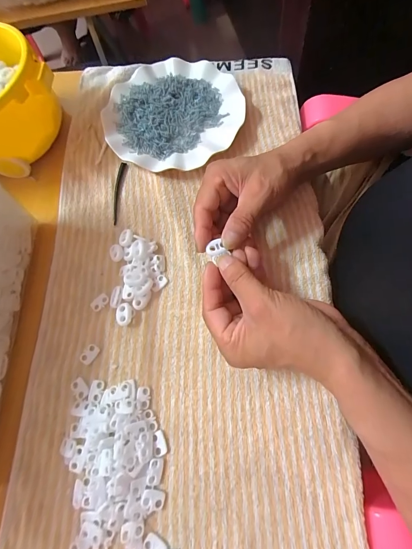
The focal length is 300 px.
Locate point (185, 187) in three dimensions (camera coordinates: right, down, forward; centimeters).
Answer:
(-2.4, -11.4, 35.4)

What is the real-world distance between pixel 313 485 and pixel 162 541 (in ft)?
0.418

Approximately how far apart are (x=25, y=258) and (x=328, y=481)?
0.360 m

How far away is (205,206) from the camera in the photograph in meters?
0.274

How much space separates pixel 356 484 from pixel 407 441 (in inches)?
3.22

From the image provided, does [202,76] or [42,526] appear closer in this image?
[42,526]

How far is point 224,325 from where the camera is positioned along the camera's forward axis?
26.4cm

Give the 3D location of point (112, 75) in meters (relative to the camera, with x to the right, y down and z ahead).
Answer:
(-0.139, -0.304, 0.407)

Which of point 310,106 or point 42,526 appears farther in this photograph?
point 310,106

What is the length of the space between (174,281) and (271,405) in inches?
5.95

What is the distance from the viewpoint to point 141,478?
29.2cm

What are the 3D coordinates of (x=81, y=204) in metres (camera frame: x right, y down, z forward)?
(-0.150, -0.094, 0.370)

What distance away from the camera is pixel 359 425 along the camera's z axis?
22.4 centimetres

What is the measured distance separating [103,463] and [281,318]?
0.643ft

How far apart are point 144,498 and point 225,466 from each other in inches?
2.69

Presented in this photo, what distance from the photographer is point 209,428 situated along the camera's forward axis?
0.980 feet

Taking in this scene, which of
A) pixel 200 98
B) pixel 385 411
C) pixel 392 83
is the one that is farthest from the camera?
pixel 200 98

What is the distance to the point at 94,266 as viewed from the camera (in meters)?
0.351

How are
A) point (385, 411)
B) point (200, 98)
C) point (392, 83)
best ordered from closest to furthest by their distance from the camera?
point (385, 411), point (392, 83), point (200, 98)

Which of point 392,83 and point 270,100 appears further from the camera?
point 270,100

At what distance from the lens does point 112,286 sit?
0.341 m

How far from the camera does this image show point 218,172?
0.878 feet

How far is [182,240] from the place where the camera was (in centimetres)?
33.6
